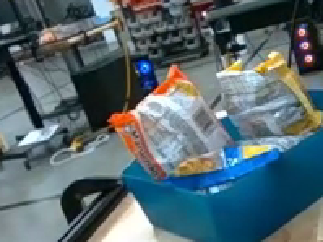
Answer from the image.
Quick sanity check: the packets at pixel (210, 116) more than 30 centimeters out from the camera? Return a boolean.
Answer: True
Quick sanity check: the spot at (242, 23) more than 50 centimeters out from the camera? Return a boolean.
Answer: True
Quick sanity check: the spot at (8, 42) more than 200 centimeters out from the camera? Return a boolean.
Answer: True
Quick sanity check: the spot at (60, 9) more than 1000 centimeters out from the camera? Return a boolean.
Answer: False
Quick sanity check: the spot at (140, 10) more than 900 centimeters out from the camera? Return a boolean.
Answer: False
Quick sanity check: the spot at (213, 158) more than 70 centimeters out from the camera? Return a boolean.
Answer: False
